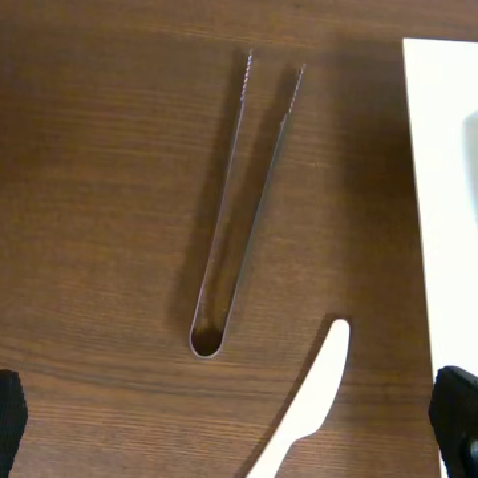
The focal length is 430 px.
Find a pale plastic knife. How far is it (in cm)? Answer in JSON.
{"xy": [307, 410], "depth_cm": 27.4}
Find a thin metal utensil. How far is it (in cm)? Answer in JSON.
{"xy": [213, 344], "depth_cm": 28.5}
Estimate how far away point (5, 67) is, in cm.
33.3
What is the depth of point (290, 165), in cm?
32.0
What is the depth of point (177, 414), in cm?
27.2
